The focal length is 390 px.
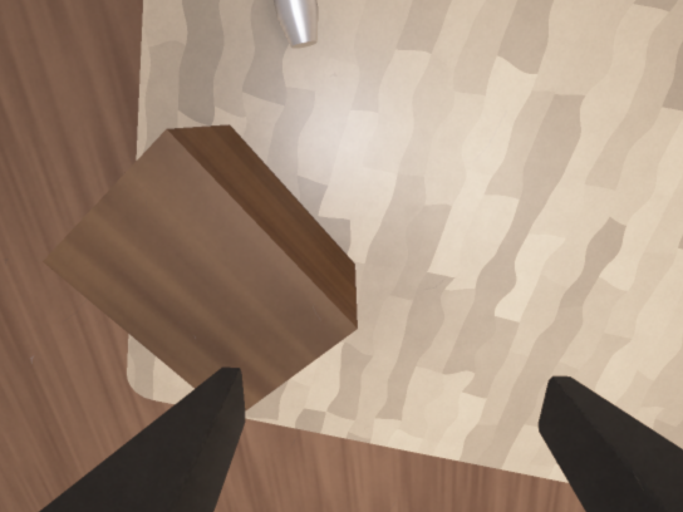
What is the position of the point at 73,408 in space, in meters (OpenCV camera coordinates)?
(-0.106, 0.061, 0.153)

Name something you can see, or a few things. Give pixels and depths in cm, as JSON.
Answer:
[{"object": "block", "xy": [212, 264], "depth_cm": 8.5}]

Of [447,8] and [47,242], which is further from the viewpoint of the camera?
[47,242]

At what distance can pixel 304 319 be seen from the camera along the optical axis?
0.089 meters

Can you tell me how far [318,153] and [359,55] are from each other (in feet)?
0.093

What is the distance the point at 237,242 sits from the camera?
8.3 cm

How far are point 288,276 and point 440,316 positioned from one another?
0.070 meters

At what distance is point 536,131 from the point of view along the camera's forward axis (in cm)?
11.5

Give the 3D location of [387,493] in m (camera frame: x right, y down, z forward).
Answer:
(0.020, 0.103, 0.166)

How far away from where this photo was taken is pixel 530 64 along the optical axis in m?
0.109

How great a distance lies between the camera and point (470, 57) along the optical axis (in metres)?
0.109

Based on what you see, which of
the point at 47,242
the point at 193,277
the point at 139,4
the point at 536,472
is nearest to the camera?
the point at 193,277

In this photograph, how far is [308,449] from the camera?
15.8 cm

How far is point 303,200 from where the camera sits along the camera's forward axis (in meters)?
0.123

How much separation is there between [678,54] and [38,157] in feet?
0.609

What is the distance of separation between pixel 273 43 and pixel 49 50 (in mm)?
63

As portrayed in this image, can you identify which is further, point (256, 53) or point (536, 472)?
point (536, 472)

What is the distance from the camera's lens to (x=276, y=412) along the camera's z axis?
0.150 meters
